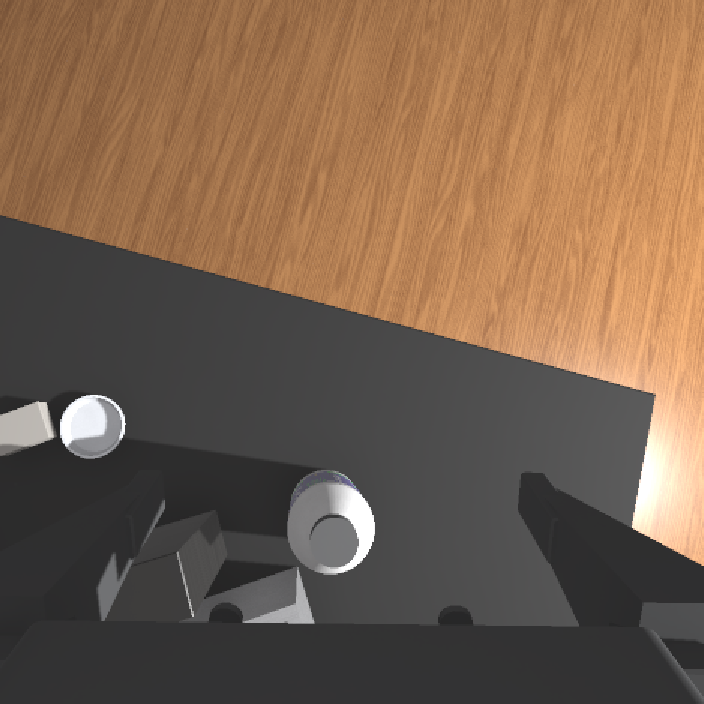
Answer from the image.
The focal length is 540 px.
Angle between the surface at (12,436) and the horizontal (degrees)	0 degrees
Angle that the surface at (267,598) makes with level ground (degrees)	90 degrees
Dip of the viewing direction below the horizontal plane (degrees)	82 degrees
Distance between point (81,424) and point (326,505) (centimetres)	23.9 cm
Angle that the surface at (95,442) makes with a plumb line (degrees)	90 degrees
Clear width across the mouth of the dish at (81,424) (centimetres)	4.9 cm
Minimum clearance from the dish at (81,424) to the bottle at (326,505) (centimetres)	15.2 cm
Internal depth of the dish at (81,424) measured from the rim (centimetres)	0.8 cm
